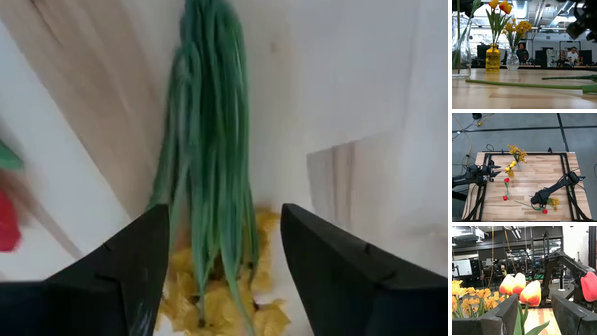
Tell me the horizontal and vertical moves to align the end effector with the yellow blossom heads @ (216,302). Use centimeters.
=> 0.1 centimetres left and 6.6 centimetres down
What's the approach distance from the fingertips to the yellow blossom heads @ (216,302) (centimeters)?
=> About 2.8 centimetres
